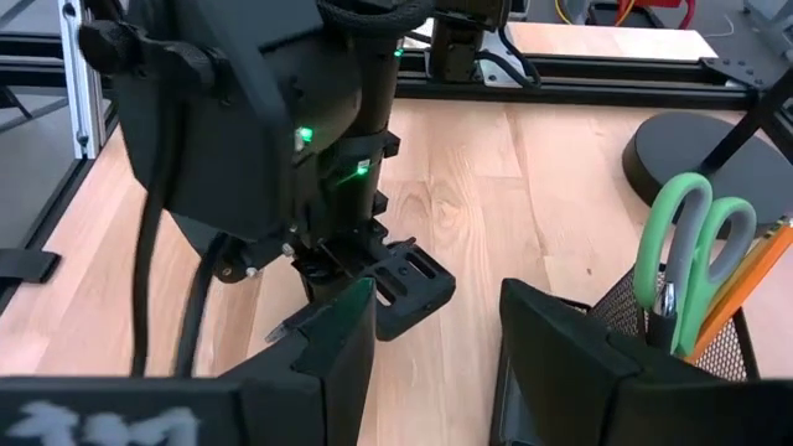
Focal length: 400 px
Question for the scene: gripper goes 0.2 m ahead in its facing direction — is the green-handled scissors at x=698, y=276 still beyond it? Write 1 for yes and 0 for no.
0
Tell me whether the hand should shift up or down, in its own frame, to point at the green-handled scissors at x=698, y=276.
Down.
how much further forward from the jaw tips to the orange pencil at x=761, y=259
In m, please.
Roughly 0.090 m.
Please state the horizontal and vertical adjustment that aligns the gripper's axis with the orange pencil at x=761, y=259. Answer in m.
Right: 0.176 m and down: 0.033 m.
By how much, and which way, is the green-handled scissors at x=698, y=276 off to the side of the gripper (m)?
Right: 0.145 m.
